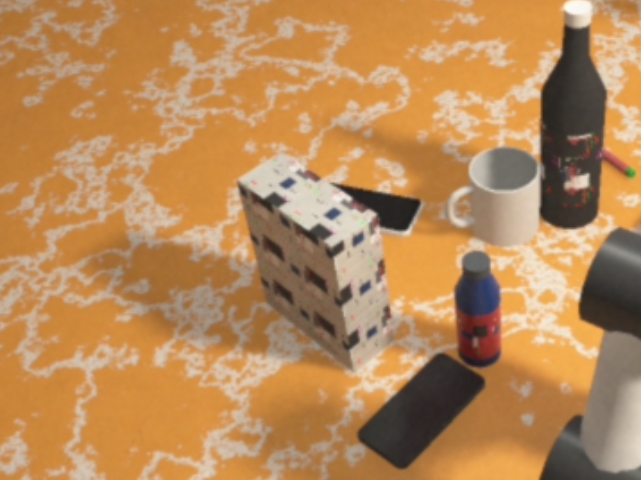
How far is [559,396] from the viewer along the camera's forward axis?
3.604 feet

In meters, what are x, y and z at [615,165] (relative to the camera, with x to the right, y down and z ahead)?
(0.390, -0.098, 1.337)

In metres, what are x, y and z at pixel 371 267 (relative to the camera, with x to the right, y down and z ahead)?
(0.054, 0.029, 1.083)

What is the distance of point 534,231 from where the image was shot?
1.271m

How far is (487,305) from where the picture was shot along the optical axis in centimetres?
107.1

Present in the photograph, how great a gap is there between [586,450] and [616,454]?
0.027 meters

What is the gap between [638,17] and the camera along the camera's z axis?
1.586 metres

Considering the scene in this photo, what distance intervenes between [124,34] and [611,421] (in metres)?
1.182

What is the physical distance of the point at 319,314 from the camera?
1.142 m

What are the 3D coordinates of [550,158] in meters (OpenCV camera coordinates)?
(0.275, -0.097, 1.211)

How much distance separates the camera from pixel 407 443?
1074mm

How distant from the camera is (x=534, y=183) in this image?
121.3 cm

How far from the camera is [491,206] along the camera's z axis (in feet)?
4.025

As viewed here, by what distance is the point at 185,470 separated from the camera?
3.609 ft
